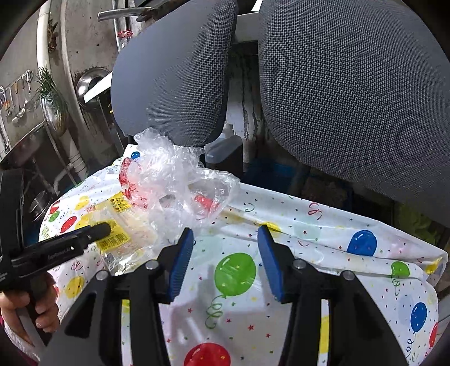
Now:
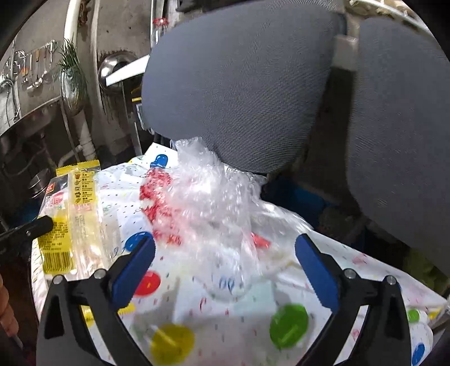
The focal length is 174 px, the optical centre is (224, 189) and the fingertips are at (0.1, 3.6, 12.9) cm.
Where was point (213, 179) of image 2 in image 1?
[164, 158]
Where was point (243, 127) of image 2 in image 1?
[176, 111]
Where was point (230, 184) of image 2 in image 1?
[176, 159]
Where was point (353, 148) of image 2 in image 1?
[263, 101]
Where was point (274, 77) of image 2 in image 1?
[192, 64]
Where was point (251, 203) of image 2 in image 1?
[190, 170]
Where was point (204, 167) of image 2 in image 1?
[157, 150]
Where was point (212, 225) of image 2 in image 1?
[170, 197]
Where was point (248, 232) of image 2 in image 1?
[191, 194]
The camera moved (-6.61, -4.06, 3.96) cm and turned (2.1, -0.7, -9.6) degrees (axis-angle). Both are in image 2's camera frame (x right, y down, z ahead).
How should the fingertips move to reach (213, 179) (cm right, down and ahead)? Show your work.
Match in image 1: (164, 158)
Lens distortion: too large to triangulate
Depth ≈ 21.1 cm
Right of the camera = (x − centre x) × depth / focal length = (213 − 224) × 21.1 / 174 = -1.3 cm
Down from the camera = (y − centre y) × depth / focal length = (179 − 189) × 21.1 / 174 = -1.2 cm
From the fingertips = (right, down, depth) − fingertips = (-1.3, -1.2, 21.1) − (0.1, 3.6, 12.9) = (-1.4, -4.8, 8.2) cm
If I closed now, would that point be between the fingertips? no
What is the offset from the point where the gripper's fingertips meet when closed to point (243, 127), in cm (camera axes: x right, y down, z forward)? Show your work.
Match in image 1: (176, 111)
Lens distortion: too large to triangulate
Depth ≈ 18.8 cm
Right of the camera ≈ 2.1 cm
Down from the camera ≈ -7.0 cm
From the fingertips = (right, down, depth) − fingertips = (2.1, -7.0, 18.8) − (0.1, 3.6, 12.9) = (2.0, -10.6, 5.9) cm
If I closed now, would that point be between the fingertips? no
